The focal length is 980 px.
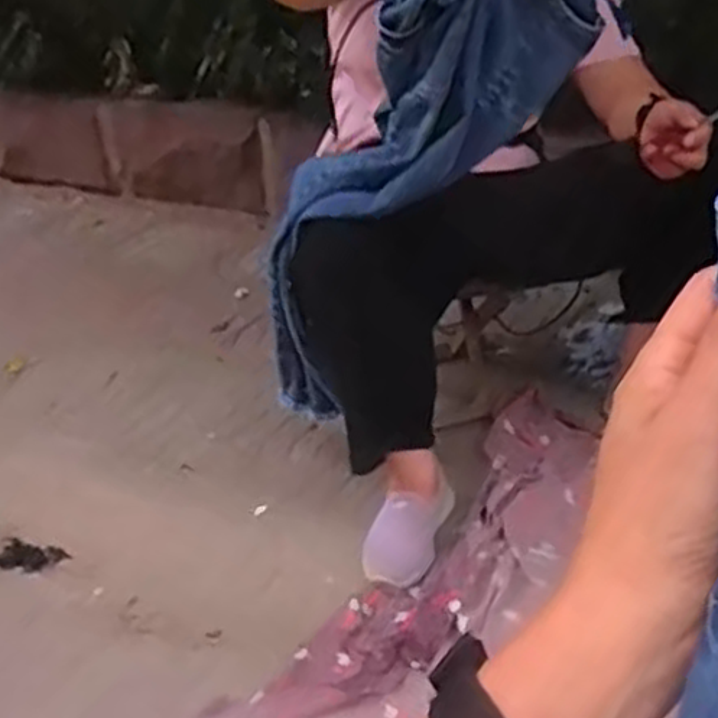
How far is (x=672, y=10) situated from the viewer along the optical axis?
1.631 m

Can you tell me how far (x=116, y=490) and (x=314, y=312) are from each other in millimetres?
552

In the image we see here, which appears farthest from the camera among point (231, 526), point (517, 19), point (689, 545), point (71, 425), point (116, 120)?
point (116, 120)

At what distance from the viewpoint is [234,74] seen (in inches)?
88.96

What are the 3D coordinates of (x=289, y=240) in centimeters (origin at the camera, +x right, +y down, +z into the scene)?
(-8.3, -14.3, 123.0)

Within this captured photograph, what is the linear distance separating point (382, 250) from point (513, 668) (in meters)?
0.991

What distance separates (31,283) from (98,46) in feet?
2.060

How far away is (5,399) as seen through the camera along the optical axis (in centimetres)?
181.0

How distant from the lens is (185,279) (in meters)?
2.191

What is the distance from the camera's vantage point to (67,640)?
4.421 feet

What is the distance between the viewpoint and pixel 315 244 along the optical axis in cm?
122.4

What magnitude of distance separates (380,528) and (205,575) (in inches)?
10.65

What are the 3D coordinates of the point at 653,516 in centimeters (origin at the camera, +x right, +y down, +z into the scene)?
(9.1, 4.9, 29.6)

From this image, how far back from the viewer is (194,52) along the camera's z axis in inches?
90.28

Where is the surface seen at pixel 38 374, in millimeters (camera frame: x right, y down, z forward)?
(-592, 33, 1878)

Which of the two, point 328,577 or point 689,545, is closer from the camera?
point 689,545

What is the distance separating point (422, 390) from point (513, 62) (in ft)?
1.506

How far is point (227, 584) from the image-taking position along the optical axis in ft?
4.544

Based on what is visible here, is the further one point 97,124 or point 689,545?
point 97,124

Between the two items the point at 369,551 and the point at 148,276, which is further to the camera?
the point at 148,276

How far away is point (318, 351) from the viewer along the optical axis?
125.3 cm

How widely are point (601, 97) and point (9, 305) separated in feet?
4.338

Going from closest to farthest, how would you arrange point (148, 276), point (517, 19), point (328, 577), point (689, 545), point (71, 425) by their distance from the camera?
1. point (689, 545)
2. point (517, 19)
3. point (328, 577)
4. point (71, 425)
5. point (148, 276)
